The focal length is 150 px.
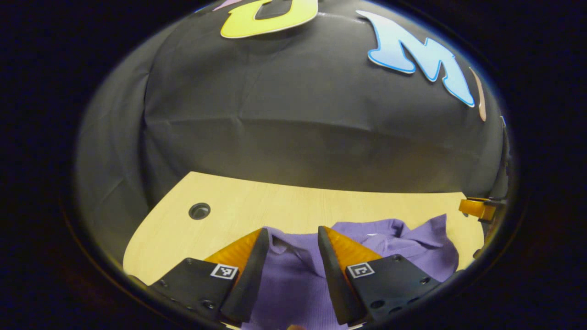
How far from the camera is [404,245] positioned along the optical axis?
0.611 ft

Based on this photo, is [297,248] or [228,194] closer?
[297,248]

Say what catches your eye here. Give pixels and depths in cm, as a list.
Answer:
- light wooden table [285, 206]: 33.0 cm

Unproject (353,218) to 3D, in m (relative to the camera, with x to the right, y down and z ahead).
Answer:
(0.140, 0.130, 0.298)

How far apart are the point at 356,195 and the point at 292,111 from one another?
11.61 inches

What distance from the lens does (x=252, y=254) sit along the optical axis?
94 mm

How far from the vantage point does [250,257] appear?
0.088m

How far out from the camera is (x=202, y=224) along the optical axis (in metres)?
0.256

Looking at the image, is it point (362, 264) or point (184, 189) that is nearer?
point (362, 264)

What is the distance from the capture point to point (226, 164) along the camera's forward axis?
1.397 ft

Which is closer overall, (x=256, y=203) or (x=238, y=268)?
(x=238, y=268)

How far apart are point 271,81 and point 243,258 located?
0.354m

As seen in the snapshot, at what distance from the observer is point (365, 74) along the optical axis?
21.9cm

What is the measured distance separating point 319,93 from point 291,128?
11.0 cm

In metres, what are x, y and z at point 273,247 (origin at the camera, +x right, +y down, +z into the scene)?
(-0.031, 0.146, 0.205)

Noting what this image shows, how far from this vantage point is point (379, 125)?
27.1cm

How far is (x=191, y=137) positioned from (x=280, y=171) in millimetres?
340

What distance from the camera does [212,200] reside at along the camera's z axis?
32.7 cm
